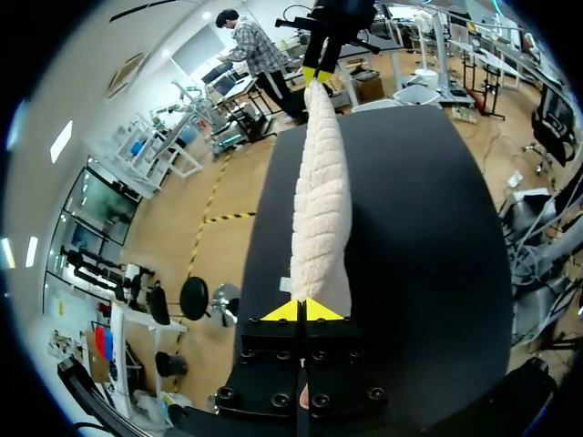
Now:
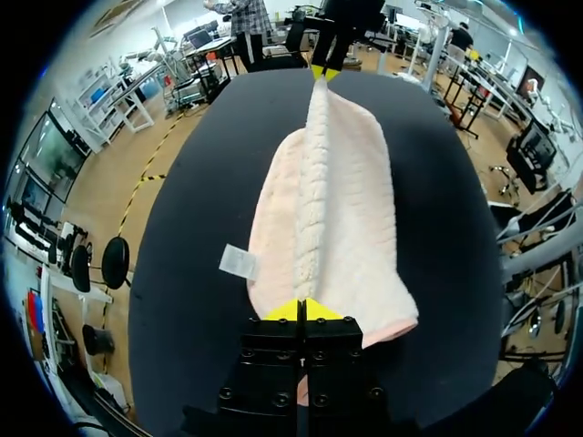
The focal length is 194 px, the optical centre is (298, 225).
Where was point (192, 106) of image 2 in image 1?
[236, 147]
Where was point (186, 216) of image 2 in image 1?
[277, 267]
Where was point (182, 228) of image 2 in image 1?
[276, 276]
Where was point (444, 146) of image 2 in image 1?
[457, 174]
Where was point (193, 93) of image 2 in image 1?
[234, 135]
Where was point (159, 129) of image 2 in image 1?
[210, 173]
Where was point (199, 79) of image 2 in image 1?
[236, 122]
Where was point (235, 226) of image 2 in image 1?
hidden
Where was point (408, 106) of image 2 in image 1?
[425, 141]
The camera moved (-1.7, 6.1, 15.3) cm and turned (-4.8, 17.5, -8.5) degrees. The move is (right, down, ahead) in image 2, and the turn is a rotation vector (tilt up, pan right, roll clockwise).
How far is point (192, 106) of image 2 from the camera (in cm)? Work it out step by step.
In image 1: (236, 147)
Lens distortion: too large to triangulate
Depth ≈ 168.7 cm
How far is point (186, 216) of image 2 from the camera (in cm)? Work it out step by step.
In image 1: (277, 267)
Lens distortion: too large to triangulate
Depth ≈ 28.0 cm
